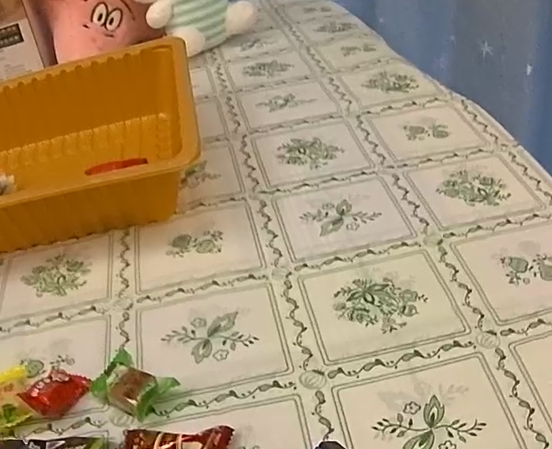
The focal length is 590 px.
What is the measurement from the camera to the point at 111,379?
0.298m

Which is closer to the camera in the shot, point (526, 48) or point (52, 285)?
point (52, 285)

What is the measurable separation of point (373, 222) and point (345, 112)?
150 millimetres

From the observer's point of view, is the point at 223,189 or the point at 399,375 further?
the point at 223,189

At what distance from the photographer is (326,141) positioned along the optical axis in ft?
1.596

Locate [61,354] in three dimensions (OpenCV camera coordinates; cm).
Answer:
(-12.5, 7.5, 33.2)

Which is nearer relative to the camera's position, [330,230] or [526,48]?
[330,230]

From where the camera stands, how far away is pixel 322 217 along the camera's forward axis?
41.0 cm

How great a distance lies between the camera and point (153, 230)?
1.369ft

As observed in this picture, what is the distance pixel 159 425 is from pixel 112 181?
6.24 inches

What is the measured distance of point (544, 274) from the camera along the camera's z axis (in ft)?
1.117

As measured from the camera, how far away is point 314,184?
0.441 metres

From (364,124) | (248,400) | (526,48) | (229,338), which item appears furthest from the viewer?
(526,48)

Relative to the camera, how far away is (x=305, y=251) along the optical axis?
15.10 inches

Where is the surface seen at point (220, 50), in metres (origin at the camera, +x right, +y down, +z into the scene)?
(-0.058, -0.199, 0.670)

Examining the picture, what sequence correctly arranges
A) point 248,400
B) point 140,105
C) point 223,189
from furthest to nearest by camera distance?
point 140,105
point 223,189
point 248,400

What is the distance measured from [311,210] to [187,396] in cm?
16.7

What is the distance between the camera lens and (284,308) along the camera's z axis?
344 mm

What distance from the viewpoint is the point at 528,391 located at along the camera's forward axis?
0.913 feet

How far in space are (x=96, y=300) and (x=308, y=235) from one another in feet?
0.468

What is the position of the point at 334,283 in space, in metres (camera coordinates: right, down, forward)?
(0.035, 0.034, 0.357)

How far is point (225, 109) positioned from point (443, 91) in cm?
20.0

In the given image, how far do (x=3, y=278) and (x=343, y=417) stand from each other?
0.260 m
